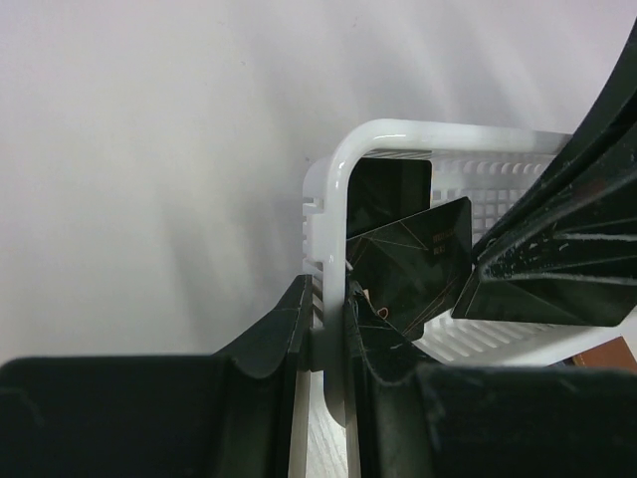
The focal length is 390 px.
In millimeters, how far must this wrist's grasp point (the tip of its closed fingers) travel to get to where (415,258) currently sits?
48

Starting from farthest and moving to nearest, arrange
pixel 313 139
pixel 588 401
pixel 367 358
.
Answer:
pixel 313 139, pixel 367 358, pixel 588 401

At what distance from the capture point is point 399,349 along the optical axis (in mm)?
83

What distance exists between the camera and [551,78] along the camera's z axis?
34.8cm

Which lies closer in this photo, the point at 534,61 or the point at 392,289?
the point at 392,289

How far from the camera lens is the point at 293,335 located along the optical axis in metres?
0.090

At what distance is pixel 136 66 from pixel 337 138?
11.0 centimetres

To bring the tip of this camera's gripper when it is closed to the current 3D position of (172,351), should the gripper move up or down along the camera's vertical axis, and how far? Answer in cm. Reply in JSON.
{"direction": "down", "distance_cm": 2.6}

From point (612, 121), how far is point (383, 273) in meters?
0.101

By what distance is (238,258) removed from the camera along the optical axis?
0.593 feet

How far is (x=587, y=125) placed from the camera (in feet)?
0.499

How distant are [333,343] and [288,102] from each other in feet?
0.495

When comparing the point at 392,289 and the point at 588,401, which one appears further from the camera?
the point at 392,289

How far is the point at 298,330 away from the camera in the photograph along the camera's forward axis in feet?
0.307

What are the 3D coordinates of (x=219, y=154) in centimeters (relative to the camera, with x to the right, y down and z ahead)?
(-5.2, -4.2, 19.3)

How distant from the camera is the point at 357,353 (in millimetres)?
81

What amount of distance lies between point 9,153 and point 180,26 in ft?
0.354

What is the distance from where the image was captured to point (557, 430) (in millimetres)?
30

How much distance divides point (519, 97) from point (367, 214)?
239 millimetres

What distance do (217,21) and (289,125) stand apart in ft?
0.240

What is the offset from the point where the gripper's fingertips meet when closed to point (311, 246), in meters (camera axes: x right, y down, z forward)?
(-0.005, -0.017, -0.029)

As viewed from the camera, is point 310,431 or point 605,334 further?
point 605,334

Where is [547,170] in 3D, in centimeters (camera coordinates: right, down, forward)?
(9.5, -2.9, 16.3)

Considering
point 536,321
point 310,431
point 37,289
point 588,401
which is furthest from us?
point 536,321

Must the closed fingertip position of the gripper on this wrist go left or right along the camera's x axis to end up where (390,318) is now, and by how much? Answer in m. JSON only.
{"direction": "right", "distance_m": 0.028}

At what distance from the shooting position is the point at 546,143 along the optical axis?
0.537 feet

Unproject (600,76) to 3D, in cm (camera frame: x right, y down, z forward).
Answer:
(28.1, -16.6, 39.0)
